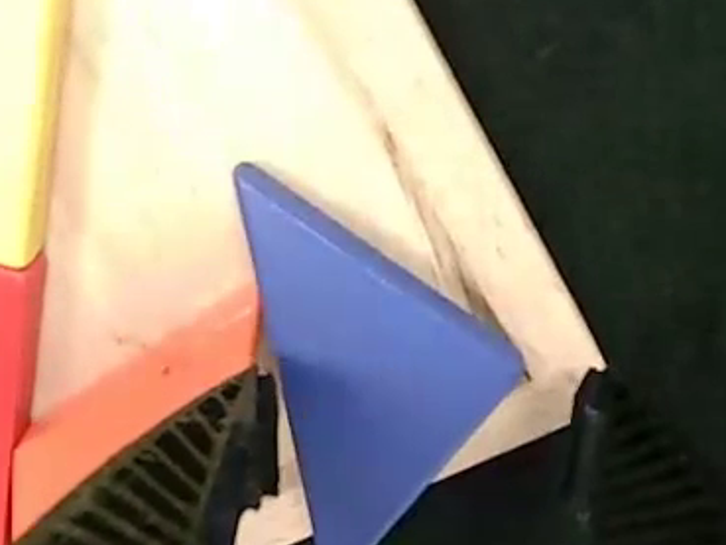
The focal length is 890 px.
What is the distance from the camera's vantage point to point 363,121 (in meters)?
0.123

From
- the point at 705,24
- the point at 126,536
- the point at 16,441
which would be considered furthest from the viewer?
the point at 16,441

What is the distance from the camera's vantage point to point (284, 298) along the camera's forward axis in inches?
5.06

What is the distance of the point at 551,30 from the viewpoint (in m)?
0.120

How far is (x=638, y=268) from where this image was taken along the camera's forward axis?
0.443 ft

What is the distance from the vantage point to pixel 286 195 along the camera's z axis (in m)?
0.125

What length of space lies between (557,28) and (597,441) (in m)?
0.054

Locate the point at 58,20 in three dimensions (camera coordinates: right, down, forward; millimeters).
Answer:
(-39, -33, 115)

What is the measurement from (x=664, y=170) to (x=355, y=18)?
0.049 meters

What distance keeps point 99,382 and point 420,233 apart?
0.185 feet

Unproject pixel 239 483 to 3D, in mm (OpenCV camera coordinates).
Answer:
(-16, 28, 116)

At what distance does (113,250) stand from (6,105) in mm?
25

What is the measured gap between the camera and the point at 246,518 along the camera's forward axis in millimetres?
152

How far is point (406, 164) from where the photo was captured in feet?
0.410

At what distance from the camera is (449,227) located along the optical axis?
0.129m

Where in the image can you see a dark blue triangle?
(370, 364)

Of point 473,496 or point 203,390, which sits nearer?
point 203,390

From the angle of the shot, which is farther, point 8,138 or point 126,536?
point 8,138
